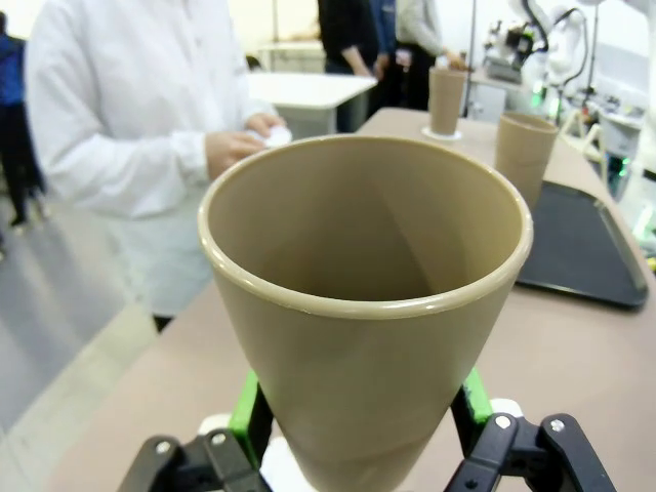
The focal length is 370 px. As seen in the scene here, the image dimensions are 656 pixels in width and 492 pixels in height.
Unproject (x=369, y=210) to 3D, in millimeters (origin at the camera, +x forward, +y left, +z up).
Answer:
(122, -14, 14)

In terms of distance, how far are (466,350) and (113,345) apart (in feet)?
5.203

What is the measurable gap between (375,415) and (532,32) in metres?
1.062

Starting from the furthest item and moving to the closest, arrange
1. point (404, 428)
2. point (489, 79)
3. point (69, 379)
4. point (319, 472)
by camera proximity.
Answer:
point (489, 79), point (69, 379), point (319, 472), point (404, 428)

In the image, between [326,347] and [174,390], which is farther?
[174,390]

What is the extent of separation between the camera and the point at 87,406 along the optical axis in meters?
1.074

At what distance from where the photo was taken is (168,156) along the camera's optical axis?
512 millimetres

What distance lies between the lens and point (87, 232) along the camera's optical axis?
2008mm

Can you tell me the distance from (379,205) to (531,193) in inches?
16.99

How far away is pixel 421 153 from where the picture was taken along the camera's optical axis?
0.353 feet

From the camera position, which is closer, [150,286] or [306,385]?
[306,385]

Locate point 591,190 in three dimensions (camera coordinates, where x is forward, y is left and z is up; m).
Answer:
(0.645, -0.560, 0.132)

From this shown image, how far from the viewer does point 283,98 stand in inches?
48.13

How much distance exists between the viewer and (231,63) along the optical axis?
0.648 m

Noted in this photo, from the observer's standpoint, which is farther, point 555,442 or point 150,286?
point 150,286

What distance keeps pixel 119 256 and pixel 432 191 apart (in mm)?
648

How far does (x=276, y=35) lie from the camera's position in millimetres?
3304

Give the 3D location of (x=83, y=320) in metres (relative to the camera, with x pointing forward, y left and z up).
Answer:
(1.412, 1.105, -0.307)

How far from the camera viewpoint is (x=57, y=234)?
2.008 metres

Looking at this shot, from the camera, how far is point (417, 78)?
2.011 m

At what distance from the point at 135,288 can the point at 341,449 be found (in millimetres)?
669

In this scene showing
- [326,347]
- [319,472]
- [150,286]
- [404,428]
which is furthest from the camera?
[150,286]

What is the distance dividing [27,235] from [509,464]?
2.905 m
